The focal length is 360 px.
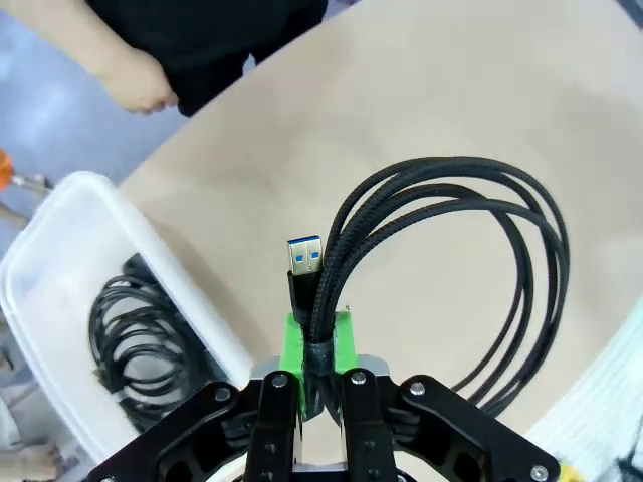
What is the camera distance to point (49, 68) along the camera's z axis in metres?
1.423

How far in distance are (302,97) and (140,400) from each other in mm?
408

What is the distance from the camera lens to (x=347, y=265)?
0.138m

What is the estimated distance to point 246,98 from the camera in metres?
0.422

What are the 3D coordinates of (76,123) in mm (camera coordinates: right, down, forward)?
(-1151, -587, 1378)

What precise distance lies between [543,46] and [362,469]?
58.3 centimetres

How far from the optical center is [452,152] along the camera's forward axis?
41.0 centimetres

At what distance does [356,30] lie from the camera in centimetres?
42.1

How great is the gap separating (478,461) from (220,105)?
1.476 feet

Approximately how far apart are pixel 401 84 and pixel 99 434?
54.2cm

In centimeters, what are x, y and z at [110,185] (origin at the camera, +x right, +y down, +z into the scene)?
(-20.7, -6.1, 31.3)

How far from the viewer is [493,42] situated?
0.413 metres

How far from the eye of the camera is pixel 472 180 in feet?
1.331

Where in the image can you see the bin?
(176, 281)

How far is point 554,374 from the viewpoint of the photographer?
39.3cm
